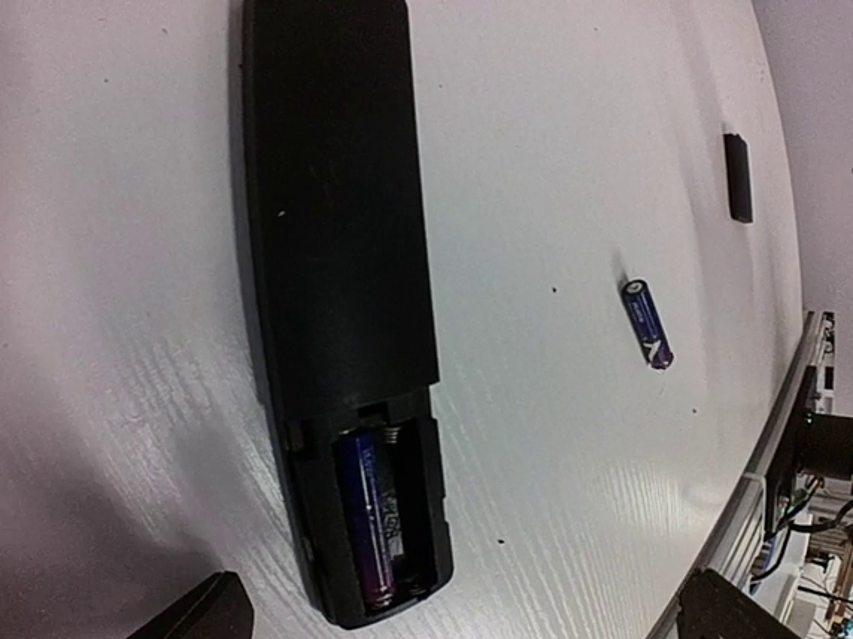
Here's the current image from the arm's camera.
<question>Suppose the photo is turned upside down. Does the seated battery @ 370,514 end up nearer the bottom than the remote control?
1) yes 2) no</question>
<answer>2</answer>
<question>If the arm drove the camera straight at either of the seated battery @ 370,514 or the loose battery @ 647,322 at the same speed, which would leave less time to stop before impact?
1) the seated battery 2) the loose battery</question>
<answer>1</answer>
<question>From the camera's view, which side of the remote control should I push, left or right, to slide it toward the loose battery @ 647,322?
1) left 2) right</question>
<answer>1</answer>
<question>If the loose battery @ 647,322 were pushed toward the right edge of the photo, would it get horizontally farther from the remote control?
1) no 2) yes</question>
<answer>2</answer>
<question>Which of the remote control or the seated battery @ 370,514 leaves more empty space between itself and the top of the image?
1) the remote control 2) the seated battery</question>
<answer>2</answer>
